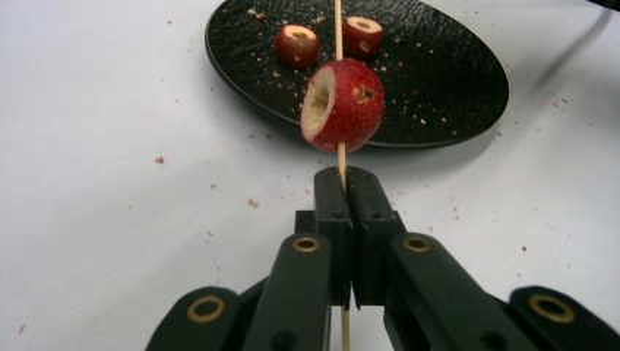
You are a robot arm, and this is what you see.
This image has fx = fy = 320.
For my lab report, what is the width of the red cored fruit seen at (342,100)? [millimetres] Reply in plain English. -> 23 mm wide.
Tell me the distance between the smaller red fruit seen at (363,31) and the red cored fruit seen at (342,100). [millimetres] Reply in plain English. -> I get 162 mm.
checking depth order, the red cored fruit seen at (342,100) or the smaller red fruit seen at (363,31) nearer the camera? Reply in plain English. -> Should be the red cored fruit.
